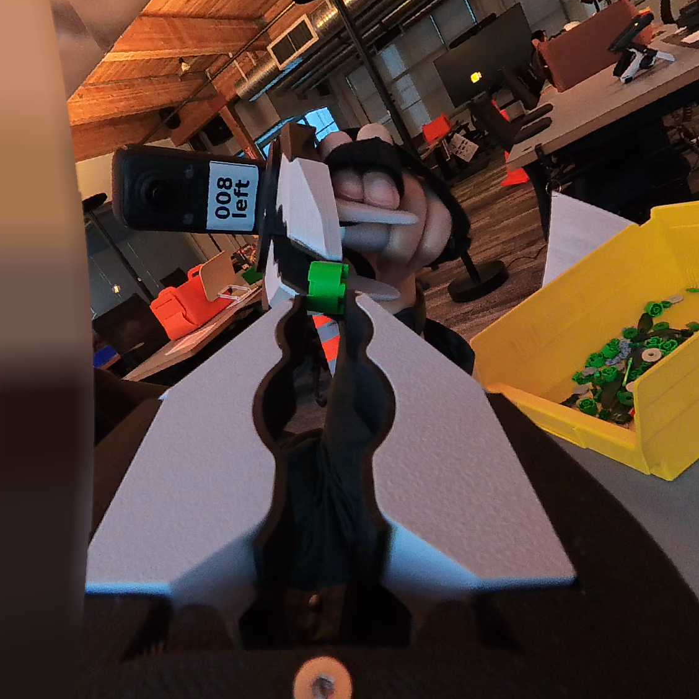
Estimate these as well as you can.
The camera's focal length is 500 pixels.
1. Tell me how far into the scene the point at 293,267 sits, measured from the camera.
about 0.200 metres
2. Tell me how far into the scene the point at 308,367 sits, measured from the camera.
about 3.041 metres
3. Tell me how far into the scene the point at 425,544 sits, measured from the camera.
about 0.069 metres
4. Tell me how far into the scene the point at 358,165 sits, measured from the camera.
about 0.227 metres
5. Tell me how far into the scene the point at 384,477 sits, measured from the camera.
about 0.079 metres
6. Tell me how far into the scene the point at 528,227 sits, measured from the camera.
about 3.692 metres
